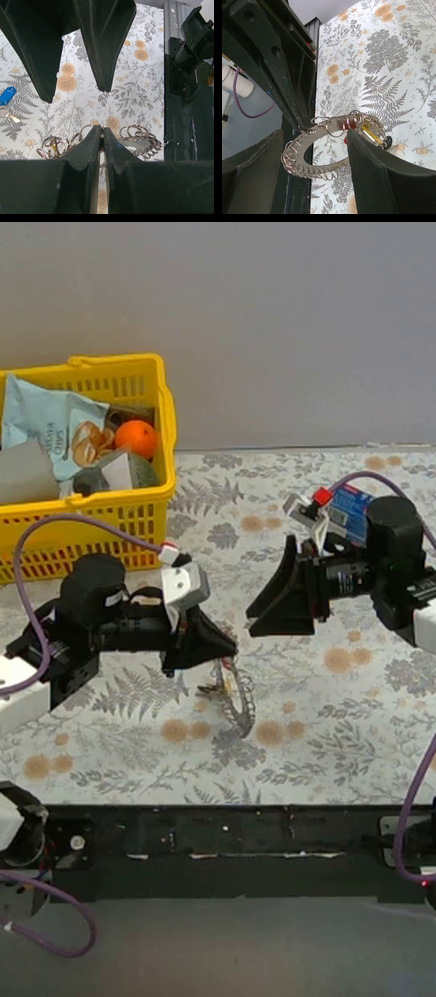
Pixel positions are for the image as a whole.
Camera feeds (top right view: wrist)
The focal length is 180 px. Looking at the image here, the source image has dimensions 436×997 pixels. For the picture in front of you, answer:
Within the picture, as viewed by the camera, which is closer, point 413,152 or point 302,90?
point 302,90

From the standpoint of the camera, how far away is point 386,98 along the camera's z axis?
0.39 m

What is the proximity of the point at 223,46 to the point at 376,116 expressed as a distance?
308 mm

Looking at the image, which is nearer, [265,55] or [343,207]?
[265,55]

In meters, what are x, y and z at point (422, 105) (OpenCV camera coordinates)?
(0.169, -0.002, 0.340)

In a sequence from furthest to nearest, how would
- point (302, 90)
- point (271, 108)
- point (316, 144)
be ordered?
1. point (271, 108)
2. point (316, 144)
3. point (302, 90)

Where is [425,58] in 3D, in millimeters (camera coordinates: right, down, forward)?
(196, -99, 383)

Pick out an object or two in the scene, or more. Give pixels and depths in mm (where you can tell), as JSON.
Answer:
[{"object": "keyring", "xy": [307, 151]}, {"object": "yellow key", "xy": [370, 133]}, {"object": "red key", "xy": [353, 122], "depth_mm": 195}]

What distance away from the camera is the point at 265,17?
0.446 ft

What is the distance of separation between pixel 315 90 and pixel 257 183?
0.46 m

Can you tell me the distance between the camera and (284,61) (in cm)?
15.6

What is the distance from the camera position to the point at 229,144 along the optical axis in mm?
685

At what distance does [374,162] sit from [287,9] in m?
0.15

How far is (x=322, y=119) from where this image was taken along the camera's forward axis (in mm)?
460

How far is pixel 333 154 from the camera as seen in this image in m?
0.40

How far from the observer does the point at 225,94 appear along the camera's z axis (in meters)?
2.27

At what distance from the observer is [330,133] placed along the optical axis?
19.4 cm
